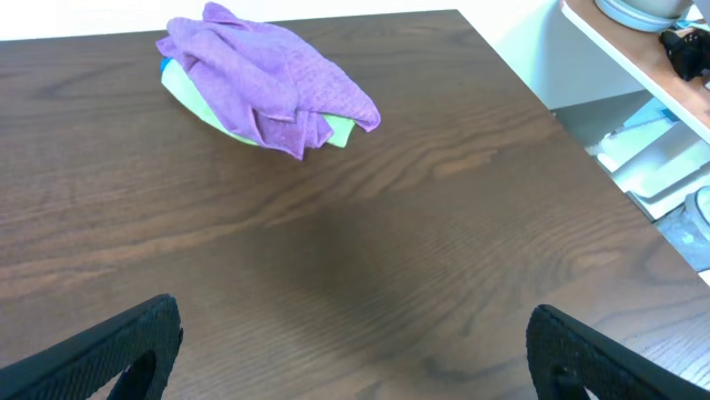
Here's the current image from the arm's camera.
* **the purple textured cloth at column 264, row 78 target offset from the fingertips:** 9.2 centimeters to the left, then 3.0 centimeters up, then 31.4 centimeters forward
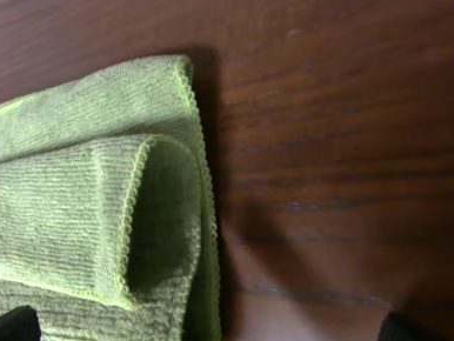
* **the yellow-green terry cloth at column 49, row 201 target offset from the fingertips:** 6.5 centimeters to the left, then 0.6 centimeters up, then 7.0 centimeters forward
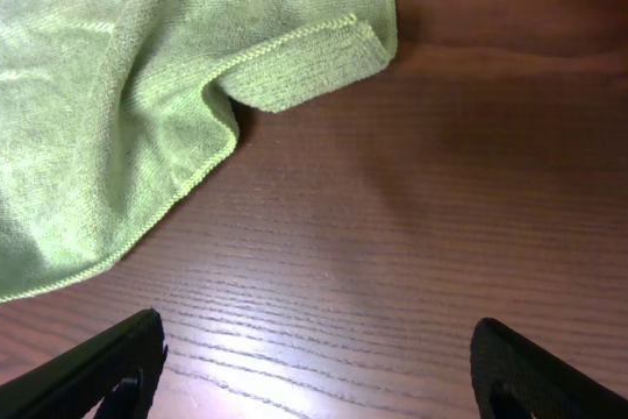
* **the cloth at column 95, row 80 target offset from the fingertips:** 10.6 centimeters to the left, then 5.2 centimeters up, then 11.5 centimeters forward
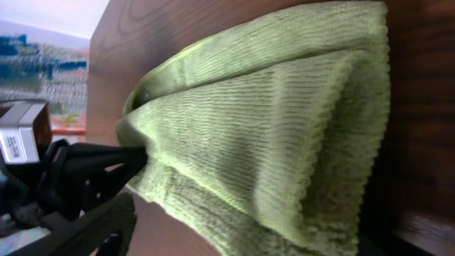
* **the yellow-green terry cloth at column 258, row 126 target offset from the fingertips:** 1.4 centimeters to the right, then 3.0 centimeters up, then 1.9 centimeters forward
